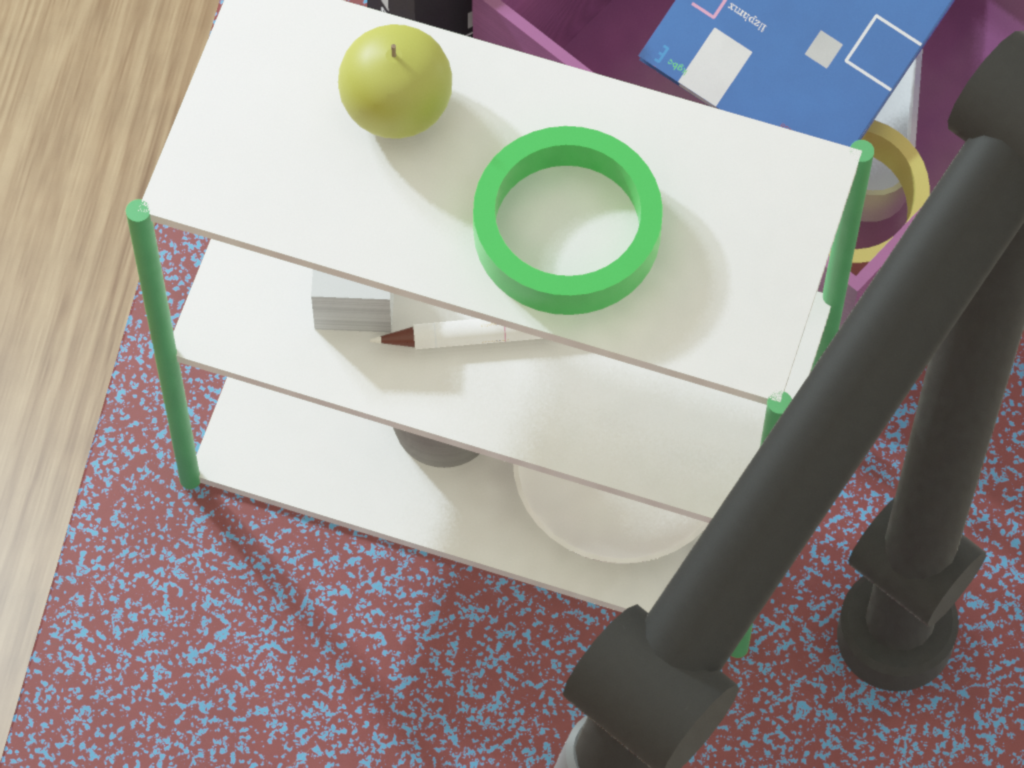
extra camera distance the spot at 238,73 compared to the spot at 689,608 ... 0.35 m
real distance the spot at 238,73 to the spot at 189,483 ... 0.37 m
true distance the spot at 689,608 to the spot at 658,578 ... 0.61 m
the spot at 929,66 depth ... 2.42 m
true distance the spot at 244,405 to the spot at 929,66 ... 0.50 m
